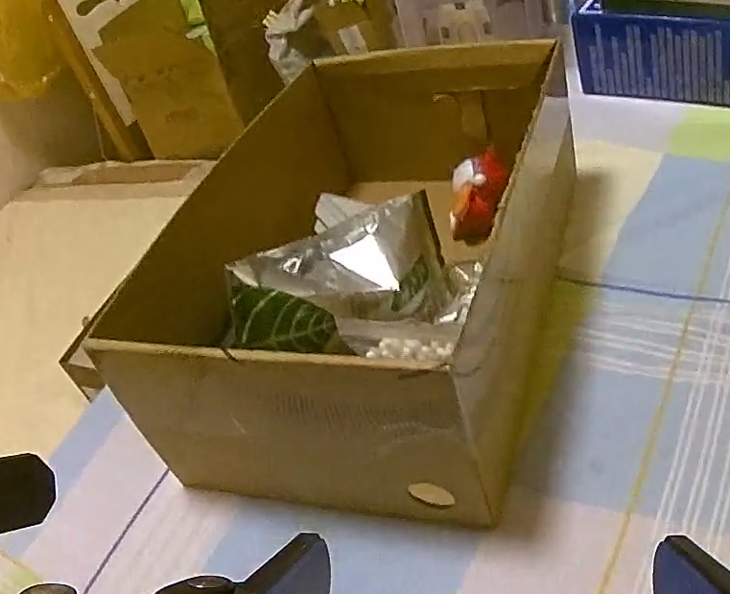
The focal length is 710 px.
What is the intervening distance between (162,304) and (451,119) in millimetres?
283

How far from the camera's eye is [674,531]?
1.077ft

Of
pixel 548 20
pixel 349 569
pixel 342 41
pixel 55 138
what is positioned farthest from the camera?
pixel 55 138

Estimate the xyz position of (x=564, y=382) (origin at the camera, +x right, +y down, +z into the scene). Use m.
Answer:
(0.122, 0.052, 0.427)

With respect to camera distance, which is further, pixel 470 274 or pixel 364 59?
pixel 364 59

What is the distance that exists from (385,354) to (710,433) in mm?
189

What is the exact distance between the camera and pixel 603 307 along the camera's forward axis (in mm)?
463

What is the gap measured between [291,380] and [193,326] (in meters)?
0.162

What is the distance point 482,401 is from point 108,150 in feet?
5.271

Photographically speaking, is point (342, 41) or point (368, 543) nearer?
point (368, 543)

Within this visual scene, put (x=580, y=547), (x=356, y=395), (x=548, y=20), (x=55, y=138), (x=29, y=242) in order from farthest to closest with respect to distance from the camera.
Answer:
1. (x=55, y=138)
2. (x=29, y=242)
3. (x=548, y=20)
4. (x=580, y=547)
5. (x=356, y=395)

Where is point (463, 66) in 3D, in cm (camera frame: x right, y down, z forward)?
(7.2, -18.2, 54.0)

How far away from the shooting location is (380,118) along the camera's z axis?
0.604m

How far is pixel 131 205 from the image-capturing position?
1.422 m

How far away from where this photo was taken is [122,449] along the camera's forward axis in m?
0.492

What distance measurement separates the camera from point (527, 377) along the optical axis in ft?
1.364

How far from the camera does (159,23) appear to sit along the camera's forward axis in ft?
4.851

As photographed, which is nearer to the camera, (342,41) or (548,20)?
(548,20)

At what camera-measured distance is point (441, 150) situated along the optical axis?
60.4cm

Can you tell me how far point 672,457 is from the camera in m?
0.362

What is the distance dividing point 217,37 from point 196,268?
954 mm

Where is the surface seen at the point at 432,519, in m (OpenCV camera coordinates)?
(0.034, 0.119, 0.372)

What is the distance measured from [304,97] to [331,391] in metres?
0.338
